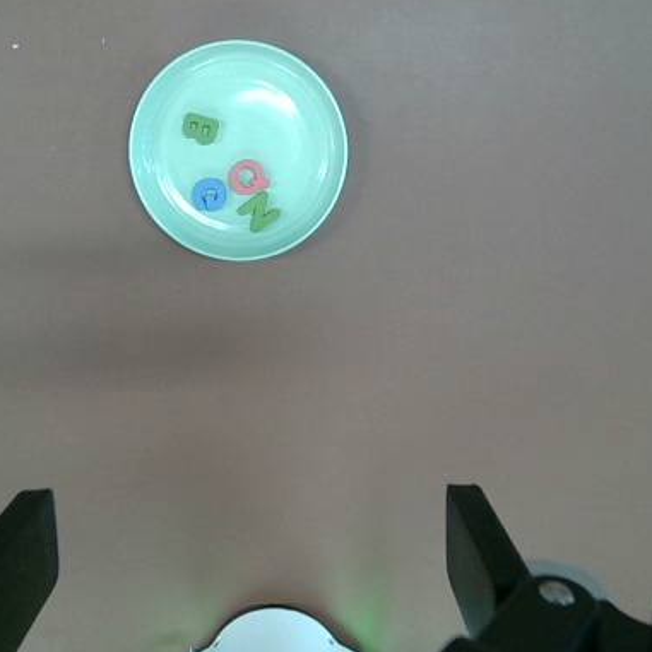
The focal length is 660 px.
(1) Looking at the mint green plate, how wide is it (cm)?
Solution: 19.8 centimetres.
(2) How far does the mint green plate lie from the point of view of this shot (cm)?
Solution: 61.9 centimetres.
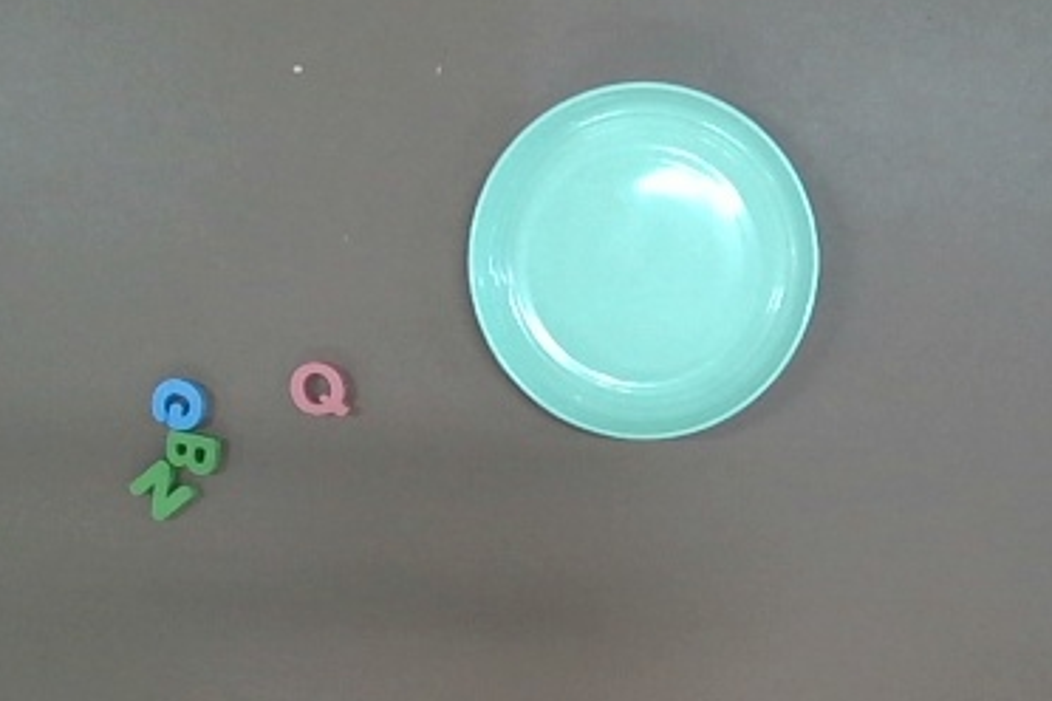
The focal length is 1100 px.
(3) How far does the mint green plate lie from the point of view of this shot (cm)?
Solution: 63.6 centimetres.
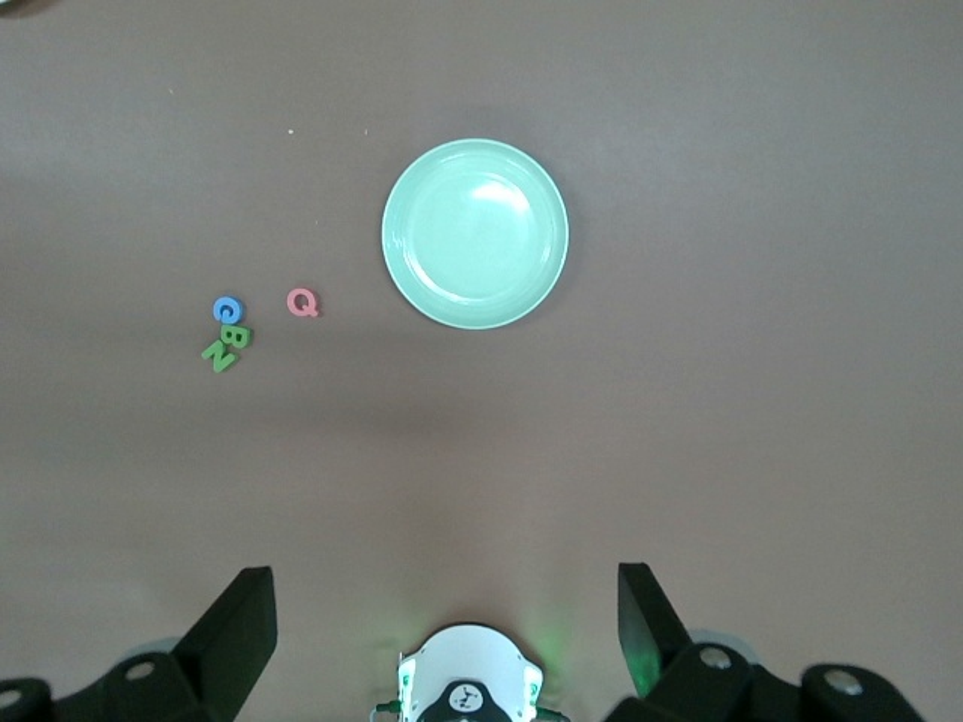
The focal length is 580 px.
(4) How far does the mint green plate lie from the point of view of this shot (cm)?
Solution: 63.5 centimetres.
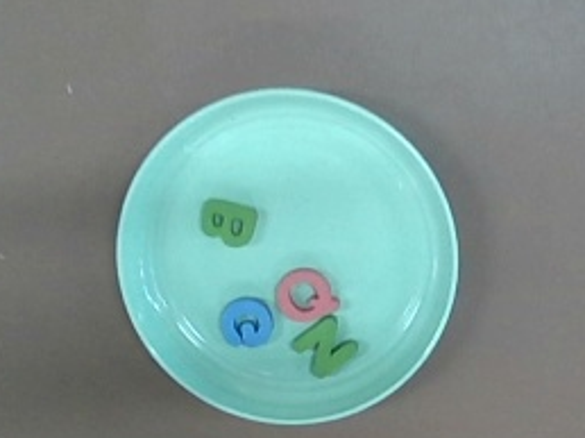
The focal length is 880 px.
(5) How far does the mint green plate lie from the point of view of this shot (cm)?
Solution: 52.3 centimetres.
